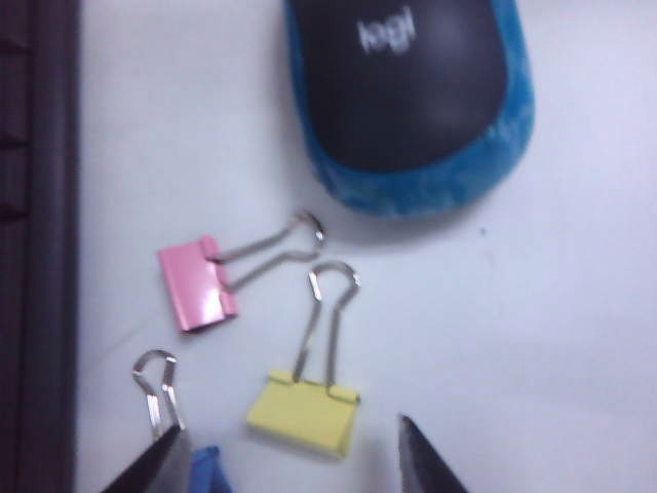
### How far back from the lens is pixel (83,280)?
157 millimeters.

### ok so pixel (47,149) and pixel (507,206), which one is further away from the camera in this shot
Pixel (47,149).

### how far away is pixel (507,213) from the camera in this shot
118 millimeters.

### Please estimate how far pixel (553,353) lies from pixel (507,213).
35 millimeters.

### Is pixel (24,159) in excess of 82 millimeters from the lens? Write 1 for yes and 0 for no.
1

